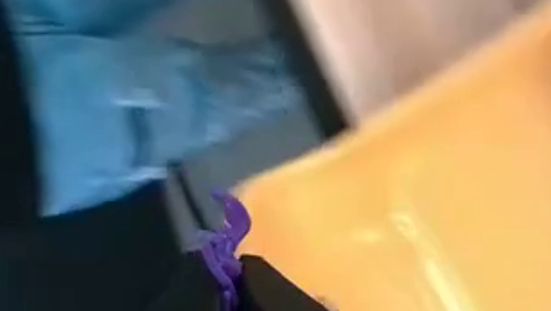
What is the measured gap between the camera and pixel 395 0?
0.778ft

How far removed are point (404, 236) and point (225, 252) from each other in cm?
16.2

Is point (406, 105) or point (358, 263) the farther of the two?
point (358, 263)

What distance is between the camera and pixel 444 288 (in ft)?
0.818

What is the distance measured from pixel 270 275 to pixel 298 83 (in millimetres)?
200

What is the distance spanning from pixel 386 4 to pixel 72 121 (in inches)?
19.90

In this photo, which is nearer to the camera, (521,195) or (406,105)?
(406,105)

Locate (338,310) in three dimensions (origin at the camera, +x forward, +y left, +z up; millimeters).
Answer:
(232, -24, -60)

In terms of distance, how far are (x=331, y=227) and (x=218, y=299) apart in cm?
15.2

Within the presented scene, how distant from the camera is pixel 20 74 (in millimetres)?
615

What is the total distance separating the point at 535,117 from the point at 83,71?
0.562 meters

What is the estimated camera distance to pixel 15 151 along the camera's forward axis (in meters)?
0.609

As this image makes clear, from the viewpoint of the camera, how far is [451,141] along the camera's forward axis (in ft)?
0.778

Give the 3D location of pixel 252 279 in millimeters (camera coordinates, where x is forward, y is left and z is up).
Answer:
(91, 4, -19)

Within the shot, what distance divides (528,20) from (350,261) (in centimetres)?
10.5

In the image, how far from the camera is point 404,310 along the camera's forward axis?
0.244 meters

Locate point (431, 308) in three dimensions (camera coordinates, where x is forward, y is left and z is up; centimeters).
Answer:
(24.8, -6.2, -6.3)

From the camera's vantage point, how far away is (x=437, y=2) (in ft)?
0.741

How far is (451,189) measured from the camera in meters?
0.243

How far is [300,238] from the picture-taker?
0.741 ft
